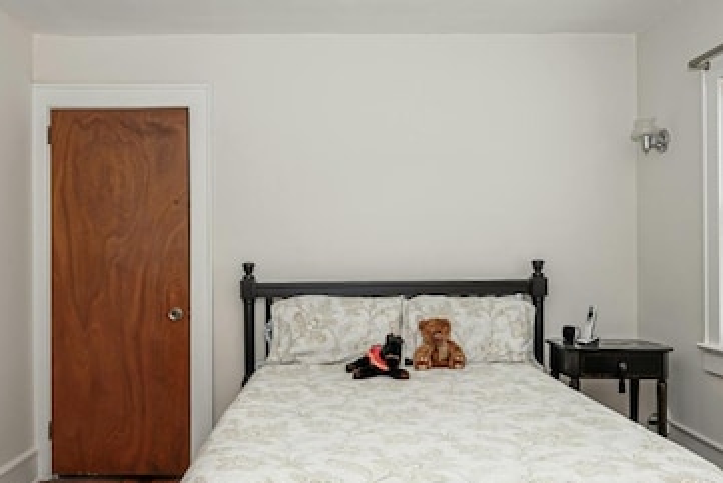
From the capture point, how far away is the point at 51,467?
4129 millimetres

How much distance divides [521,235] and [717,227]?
114 cm

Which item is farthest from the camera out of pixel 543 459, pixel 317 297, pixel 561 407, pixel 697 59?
pixel 317 297

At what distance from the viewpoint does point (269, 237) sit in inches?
160

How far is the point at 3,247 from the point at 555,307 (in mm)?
2854

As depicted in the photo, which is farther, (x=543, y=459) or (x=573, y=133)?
(x=573, y=133)

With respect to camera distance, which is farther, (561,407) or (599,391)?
(599,391)

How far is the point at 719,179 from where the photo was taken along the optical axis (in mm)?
3076

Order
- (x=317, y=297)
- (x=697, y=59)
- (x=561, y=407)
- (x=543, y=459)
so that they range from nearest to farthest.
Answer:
(x=543, y=459) → (x=561, y=407) → (x=697, y=59) → (x=317, y=297)

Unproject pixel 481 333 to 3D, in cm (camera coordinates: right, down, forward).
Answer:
(60, 46, 359)

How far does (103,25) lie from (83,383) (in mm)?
1897

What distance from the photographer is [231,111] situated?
4109mm

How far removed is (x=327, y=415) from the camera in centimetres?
254

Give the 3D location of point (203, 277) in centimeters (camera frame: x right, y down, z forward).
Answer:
(-84, 20, 407)

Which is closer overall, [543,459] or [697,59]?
[543,459]

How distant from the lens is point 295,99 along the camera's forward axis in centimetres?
409

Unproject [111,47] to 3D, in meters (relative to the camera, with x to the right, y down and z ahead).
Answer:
(-1.34, -1.05, 4.18)

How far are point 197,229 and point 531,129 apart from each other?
191 cm

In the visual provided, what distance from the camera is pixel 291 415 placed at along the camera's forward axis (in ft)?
8.39

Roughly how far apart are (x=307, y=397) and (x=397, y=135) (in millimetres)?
1732

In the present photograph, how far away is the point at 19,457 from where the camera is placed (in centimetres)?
390

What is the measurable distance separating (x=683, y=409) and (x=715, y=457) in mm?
353

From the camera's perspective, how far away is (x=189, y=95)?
4105 mm
